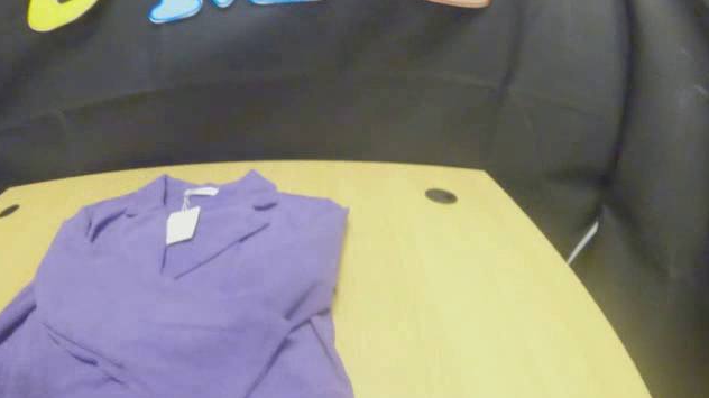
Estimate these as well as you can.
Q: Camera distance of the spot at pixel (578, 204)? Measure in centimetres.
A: 68.4
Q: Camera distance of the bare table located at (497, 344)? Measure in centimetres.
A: 29.2
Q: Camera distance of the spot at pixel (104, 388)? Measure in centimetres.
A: 19.0
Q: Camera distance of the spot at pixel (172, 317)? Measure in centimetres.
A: 24.7
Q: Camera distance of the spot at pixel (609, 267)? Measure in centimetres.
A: 60.6
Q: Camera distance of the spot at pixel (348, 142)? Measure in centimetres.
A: 69.5
